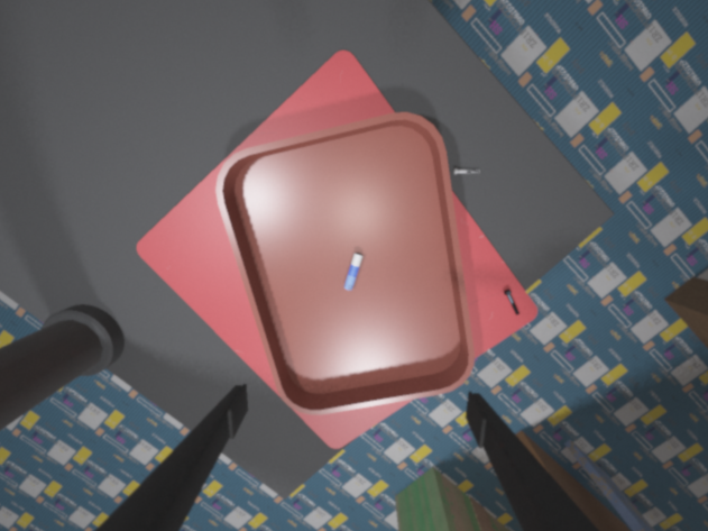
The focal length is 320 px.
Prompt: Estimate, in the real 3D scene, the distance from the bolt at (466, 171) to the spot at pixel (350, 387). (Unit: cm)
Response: 30.0 cm.

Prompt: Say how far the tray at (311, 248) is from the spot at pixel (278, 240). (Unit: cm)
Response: 3.9 cm.

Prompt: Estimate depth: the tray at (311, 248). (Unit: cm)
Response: 36.9 cm.

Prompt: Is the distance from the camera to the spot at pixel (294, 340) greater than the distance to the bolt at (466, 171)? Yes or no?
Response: Yes.

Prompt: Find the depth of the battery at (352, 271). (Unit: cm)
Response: 36.4 cm.

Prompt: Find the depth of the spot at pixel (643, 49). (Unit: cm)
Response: 112.6 cm.

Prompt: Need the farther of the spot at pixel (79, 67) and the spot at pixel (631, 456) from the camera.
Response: The spot at pixel (631, 456).

